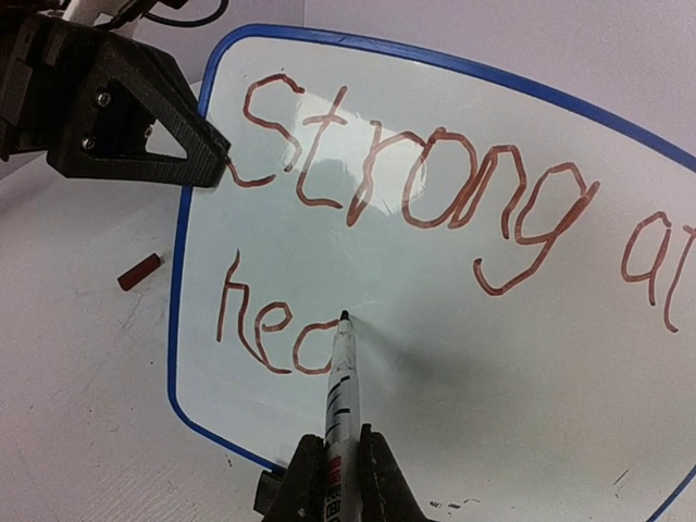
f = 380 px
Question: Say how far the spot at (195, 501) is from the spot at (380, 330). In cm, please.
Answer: 15.9 centimeters

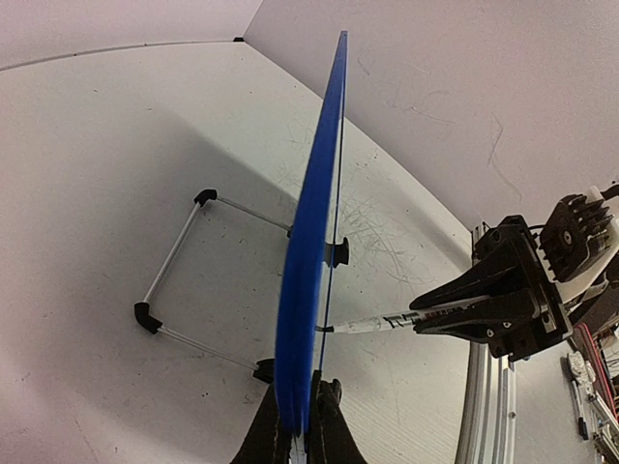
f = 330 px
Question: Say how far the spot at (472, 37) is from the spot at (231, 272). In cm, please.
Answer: 65.1 centimeters

